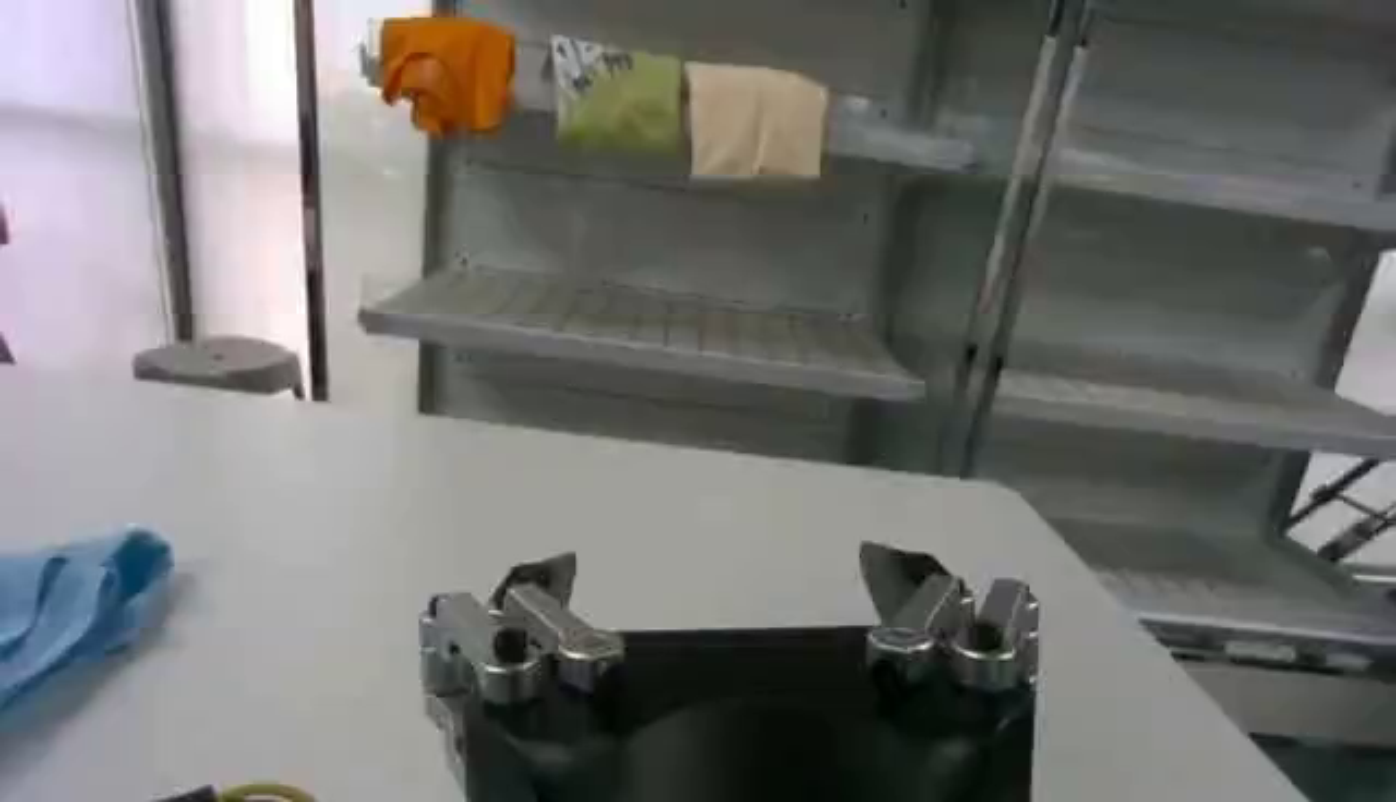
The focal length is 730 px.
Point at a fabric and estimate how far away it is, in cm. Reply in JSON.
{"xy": [757, 107], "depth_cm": 102.4}
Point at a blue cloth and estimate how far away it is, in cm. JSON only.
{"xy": [83, 589], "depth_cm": 32.3}
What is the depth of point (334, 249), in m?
1.65
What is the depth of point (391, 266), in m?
1.65
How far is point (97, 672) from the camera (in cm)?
30.7
